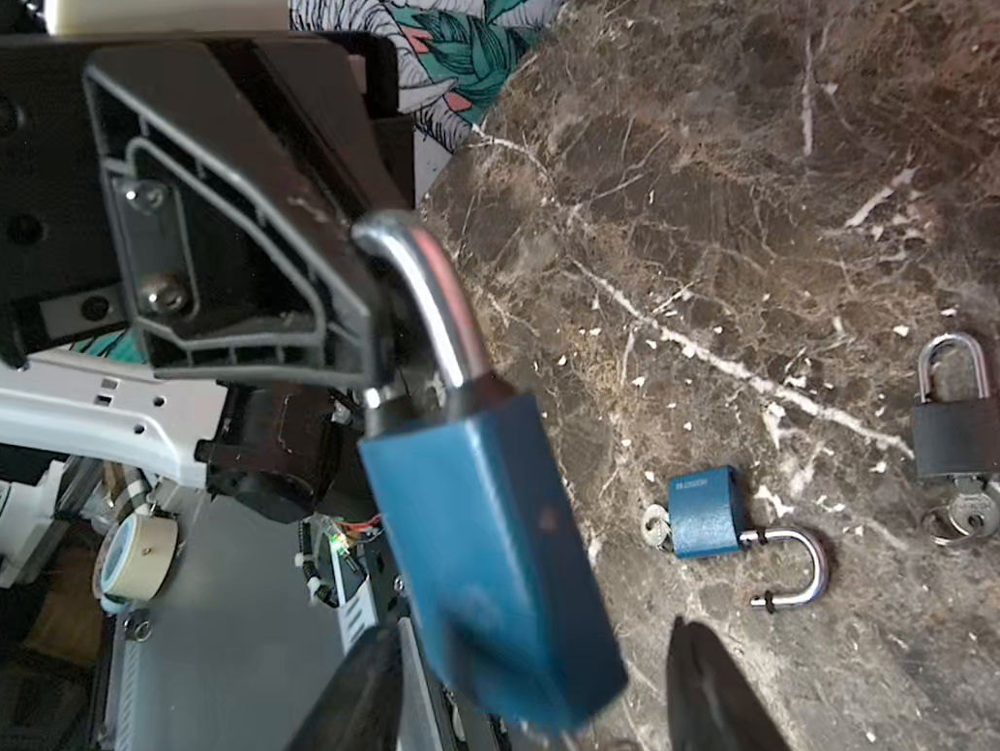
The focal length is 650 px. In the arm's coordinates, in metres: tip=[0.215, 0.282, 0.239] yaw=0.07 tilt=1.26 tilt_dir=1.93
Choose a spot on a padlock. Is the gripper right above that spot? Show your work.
Padlock: pixel (468, 487)
Going straight down, the gripper lands at: (520, 657)
Gap right in the picture: about 0.010 m (as if seen from straight overhead; perspective puts the point's pixel left of the landing spot)
Gap up in the picture: about 0.014 m
Picture right, in the arm's axes = (cos(yaw), sin(yaw)) = (cos(0.07), sin(0.07)) = (0.998, 0.070)
Picture up, in the arm's axes = (-sin(yaw), cos(yaw)) = (-0.070, 0.998)
Move = gap right * picture right + gap up * picture up = 0.010 * (0.998, 0.070) + 0.014 * (-0.070, 0.998) = (0.009, 0.015) m
Target = tip + move = (0.215, 0.282) + (0.009, 0.015) = (0.224, 0.297) m
Length of the move = sqrt(0.009^2 + 0.015^2) = 0.017 m
Lined up (within 0.02 m)? 0.017 < 0.02, so yes
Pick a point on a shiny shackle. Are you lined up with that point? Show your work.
Shiny shackle: pixel (952, 338)
Going straight down, the gripper lands at: (520, 657)
Gap right in the picture: about 0.056 m
Gap up in the picture: about 0.136 m
Picture right, in the arm's axes = (cos(yaw), sin(yaw)) = (cos(0.07), sin(0.07)) = (0.998, 0.070)
Picture up, in the arm's axes = (-sin(yaw), cos(yaw)) = (-0.070, 0.998)
Move = gap right * picture right + gap up * picture up = 0.056 * (0.998, 0.070) + 0.136 * (-0.070, 0.998) = (0.046, 0.140) m
Target = tip + move = (0.215, 0.282) + (0.046, 0.140) = (0.261, 0.422) m
Length of the move = sqrt(0.046^2 + 0.140^2) = 0.147 m
Lined up (within 0.02 m)? 0.147 >= 0.02, so no
